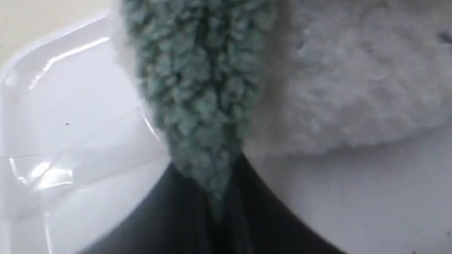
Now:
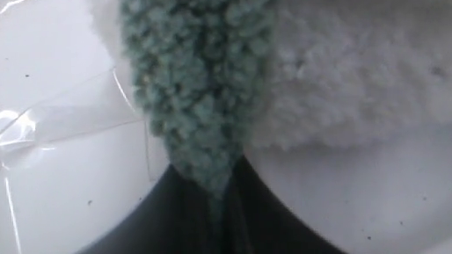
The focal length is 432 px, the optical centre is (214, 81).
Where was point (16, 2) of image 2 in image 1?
[58, 58]
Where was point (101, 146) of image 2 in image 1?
[132, 183]
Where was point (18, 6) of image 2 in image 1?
[59, 62]
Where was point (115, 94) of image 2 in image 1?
[145, 132]
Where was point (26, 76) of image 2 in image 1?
[66, 124]
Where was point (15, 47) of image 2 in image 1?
[56, 99]
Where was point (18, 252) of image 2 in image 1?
out of view
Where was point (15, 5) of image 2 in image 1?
[57, 62]
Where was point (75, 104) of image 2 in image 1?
[108, 145]
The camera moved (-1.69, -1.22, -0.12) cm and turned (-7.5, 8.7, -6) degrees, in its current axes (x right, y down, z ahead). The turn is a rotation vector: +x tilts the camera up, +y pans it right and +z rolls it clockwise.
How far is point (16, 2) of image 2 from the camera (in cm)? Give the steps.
In image 1: (58, 58)
Lens distortion: small
Corrected for the turn = (58, 58) rotated by (7.5, -8.7, 6) degrees = (-18, -25)
Shift in x = -18 - 16 = -34 px
Pixels from centre = -18 - 214 = -232 px
Depth = (focal length * move right - pixels from centre * move ahead) / shift = (432 * (-1.69) - (-232) * (-0.12)) / (-34) = (-730.08 - 27.84) / (-34) = -757.92 / (-34) = 22.3 cm
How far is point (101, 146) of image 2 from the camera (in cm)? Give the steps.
In image 1: (132, 183)
Lens distortion: small
Corrected for the turn = (132, 183) rotated by (7.5, -8.7, 6) degrees = (56, 115)
Shift in x = 56 - 101 = -45 px
Pixels from centre = 56 - 214 = -158 px
Depth = (focal length * move right - pixels from centre * move ahead) / shift = (432 * (-1.69) - (-158) * (-0.12)) / (-45) = (-730.08 - 18.96) / (-45) = -749.04 / (-45) = 16.6 cm
